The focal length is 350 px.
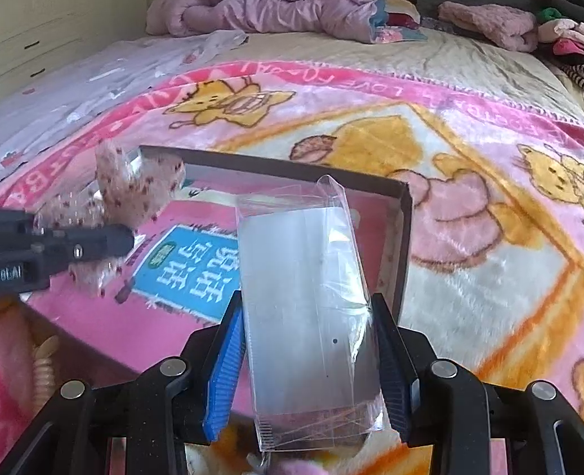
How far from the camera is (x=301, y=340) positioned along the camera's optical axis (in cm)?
10.6

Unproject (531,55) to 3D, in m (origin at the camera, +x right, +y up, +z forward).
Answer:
(1.095, 0.822, 1.137)

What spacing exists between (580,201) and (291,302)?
43.6 cm

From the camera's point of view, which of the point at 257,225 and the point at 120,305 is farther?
the point at 120,305

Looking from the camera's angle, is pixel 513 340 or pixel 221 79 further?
pixel 221 79

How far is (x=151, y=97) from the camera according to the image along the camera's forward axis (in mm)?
575

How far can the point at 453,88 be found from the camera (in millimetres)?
616

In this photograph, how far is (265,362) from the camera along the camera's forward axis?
105mm

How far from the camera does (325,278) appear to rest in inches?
4.48

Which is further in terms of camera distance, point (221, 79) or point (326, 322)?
point (221, 79)

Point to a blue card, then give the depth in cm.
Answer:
(187,275), 26.5 cm

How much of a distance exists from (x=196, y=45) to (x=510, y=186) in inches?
40.50

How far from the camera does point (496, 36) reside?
109.9cm

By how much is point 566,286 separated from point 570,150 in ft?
1.160

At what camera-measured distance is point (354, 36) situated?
1031 millimetres

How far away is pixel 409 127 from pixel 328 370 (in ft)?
1.484

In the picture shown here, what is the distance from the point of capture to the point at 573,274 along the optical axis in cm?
24.3

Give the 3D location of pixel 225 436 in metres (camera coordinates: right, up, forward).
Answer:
(-0.041, -0.121, 0.183)

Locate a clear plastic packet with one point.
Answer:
(306,298)
